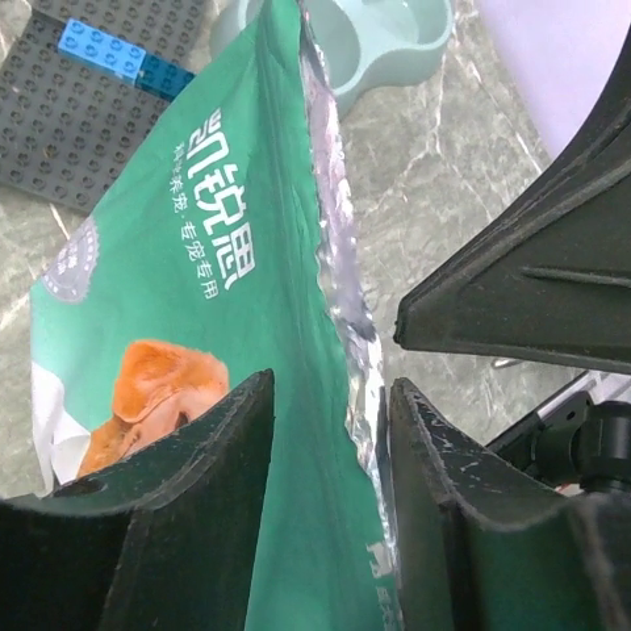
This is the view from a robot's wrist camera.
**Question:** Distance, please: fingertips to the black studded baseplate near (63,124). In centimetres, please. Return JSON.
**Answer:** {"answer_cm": 42.8}

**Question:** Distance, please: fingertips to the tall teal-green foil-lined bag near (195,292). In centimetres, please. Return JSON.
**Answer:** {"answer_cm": 8.2}

